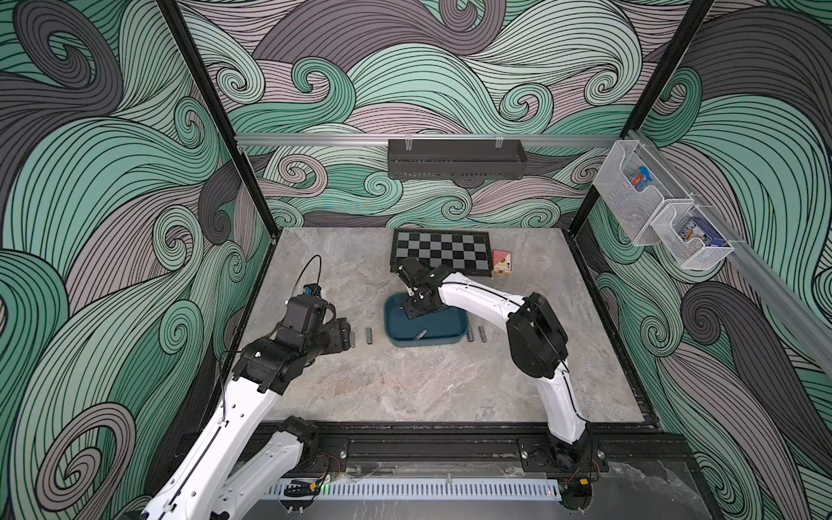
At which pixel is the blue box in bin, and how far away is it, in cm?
(704, 231), 65.6 cm
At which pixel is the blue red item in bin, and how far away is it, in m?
(642, 176), 0.843 m
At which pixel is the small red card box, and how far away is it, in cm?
(502, 259), 111.9 cm
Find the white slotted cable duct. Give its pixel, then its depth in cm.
(499, 488), 71.2 cm
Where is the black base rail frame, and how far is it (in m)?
(628, 447), 0.770 m
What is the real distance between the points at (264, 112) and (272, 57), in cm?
15.9
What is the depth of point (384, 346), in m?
0.932
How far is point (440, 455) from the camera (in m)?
0.763
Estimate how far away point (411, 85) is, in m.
0.867
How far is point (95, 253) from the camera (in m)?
0.562
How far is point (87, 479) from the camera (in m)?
0.551
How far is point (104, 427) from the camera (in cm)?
58.0
